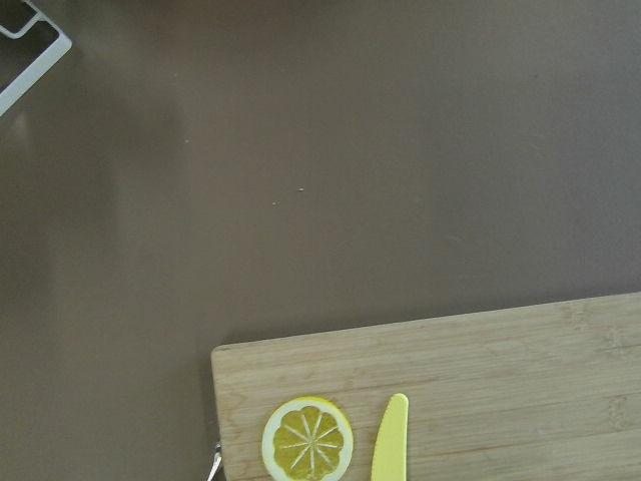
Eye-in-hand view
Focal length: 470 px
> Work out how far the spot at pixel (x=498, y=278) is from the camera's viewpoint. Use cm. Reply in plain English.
From the viewpoint of this photo, the spot at pixel (x=498, y=278) is 33.0cm away.
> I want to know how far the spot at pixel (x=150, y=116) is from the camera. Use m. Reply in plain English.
The distance from the camera to the spot at pixel (x=150, y=116) is 0.344m.
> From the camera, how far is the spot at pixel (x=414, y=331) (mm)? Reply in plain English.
The spot at pixel (x=414, y=331) lies at roughly 311mm from the camera.
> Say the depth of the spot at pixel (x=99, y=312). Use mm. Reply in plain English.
Seen from the camera, the spot at pixel (x=99, y=312) lies at a depth of 325mm.
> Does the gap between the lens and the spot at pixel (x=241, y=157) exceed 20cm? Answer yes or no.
yes
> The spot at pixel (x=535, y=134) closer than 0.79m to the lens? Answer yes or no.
yes
